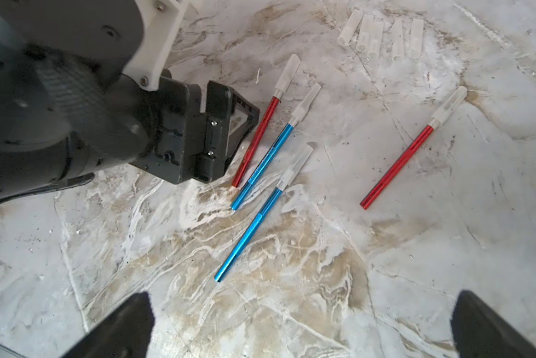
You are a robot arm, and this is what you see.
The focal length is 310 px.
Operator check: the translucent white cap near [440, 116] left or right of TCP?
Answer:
right
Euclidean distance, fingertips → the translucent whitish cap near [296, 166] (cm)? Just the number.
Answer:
20.7
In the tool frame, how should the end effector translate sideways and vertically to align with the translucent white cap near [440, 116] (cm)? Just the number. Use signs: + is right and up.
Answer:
[12.5, -2.8]
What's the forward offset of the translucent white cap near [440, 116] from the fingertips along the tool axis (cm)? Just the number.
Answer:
20.3
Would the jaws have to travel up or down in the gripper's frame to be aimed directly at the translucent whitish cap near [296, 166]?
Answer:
down
